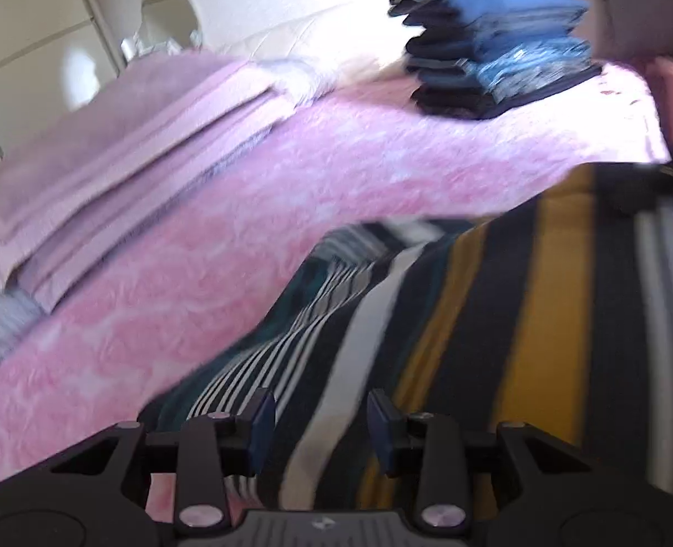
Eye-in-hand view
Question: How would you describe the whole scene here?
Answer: The view looks across a bed with a pink patterned cover, where a dark cloth with white and mustard stripes lies in front of a black gripper. Folded pink bedding rests on the left, and a neat stack of blue and black clothes sits toward the back. A pale padded surface and light-coloured panels are visible behind the bed.

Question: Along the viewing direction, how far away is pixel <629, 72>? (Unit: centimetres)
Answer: 63.5 cm

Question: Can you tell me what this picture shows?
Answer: A black two-fingered gripper is at a striped piece of fabric lying on a pink patterned bed, with folded items stacked behind it.

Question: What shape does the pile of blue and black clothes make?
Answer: It makes a roughly boxy stack of flat, folded layers.

